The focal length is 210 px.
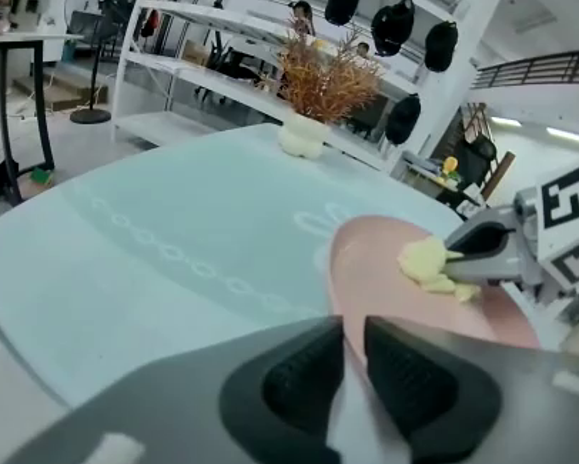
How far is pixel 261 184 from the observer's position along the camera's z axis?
0.921ft

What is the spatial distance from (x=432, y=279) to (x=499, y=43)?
7.356 metres

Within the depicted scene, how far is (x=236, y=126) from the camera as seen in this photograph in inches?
66.78

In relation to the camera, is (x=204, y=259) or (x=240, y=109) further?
(x=240, y=109)

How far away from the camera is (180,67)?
103.7 centimetres

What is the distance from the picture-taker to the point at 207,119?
68.14 inches

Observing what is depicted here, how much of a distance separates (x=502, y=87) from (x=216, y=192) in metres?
6.072

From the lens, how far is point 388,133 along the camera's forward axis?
890mm

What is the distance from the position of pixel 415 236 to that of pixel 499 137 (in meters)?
6.400

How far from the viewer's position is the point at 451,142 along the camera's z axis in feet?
11.544

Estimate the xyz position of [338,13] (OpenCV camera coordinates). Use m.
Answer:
(0.151, -0.970, 0.665)

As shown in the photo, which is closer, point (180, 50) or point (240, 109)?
point (180, 50)

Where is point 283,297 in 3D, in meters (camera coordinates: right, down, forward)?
(-0.006, 0.048, 0.159)

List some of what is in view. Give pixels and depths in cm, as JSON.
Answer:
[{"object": "cloth", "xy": [428, 264], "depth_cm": 20.0}]

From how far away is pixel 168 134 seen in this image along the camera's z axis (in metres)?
1.417

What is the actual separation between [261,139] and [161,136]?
4.376ft

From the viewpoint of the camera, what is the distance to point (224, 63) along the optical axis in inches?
74.35

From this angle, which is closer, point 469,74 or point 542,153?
point 469,74
